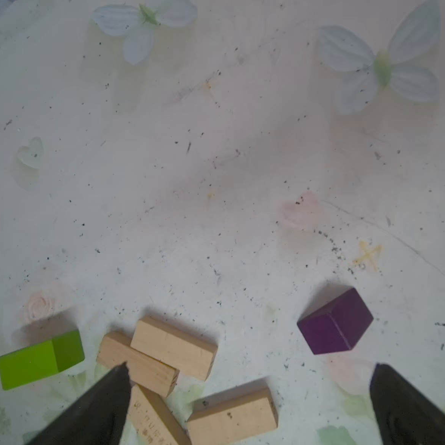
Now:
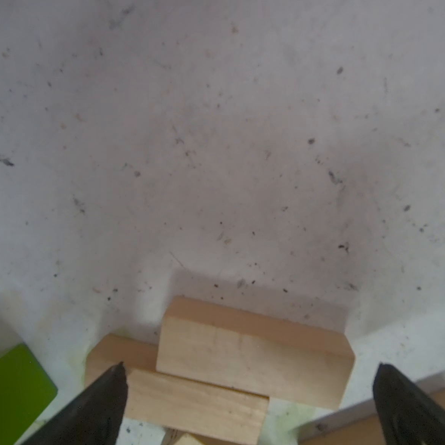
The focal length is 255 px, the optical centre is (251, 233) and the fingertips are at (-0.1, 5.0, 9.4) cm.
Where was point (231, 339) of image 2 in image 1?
[163, 335]
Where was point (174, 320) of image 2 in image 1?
[142, 322]
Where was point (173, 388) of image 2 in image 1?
[136, 357]
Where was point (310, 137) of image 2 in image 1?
[208, 256]
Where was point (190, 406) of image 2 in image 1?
[140, 368]
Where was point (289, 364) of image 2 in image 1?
[185, 352]
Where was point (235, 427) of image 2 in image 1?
[158, 383]
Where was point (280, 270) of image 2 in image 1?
[192, 310]
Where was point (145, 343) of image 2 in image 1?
[128, 336]
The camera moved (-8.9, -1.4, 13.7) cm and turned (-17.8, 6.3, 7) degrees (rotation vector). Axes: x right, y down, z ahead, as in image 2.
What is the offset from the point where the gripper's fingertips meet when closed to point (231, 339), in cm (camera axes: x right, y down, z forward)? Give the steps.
Same point in image 1: (163, 335)
Lens distortion: small
With the camera's turn undone = (163, 335) rotated by (17.8, -6.3, -7) degrees = (147, 264)
Disparity in x = 147 - 231 = -84 px
Pixels from centre = 147 - 251 = -104 px
Depth = (focal length * move right - pixels from centre * move ahead) / disparity = (255 * (-8.9) - (-104) * 13.7) / (-84) = (-2269.5 - (-1424.8)) / (-84) = -844.7 / (-84) = 10.1 cm
Right of the camera ~ -0.8 cm
Down from the camera ~ 3.9 cm
From the fingertips = (right, down, depth) - fingertips = (-0.8, 3.9, 10.1) - (-0.1, 5.0, 9.4) = (-0.7, -1.1, 0.7) cm
Would closing now pinch that exact spot? maybe
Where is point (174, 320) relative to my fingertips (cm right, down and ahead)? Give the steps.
Same point in image 1: (142, 322)
Lens distortion: small, but non-square pixels can throw off triangulation
Depth ~ 9.7 cm
Right of the camera ~ -2.9 cm
Down from the camera ~ 3.1 cm
From the fingertips = (right, down, depth) - fingertips = (-2.9, 3.1, 9.7) - (-0.1, 5.0, 9.4) = (-2.8, -1.9, 0.3) cm
Would closing now pinch that exact spot? maybe
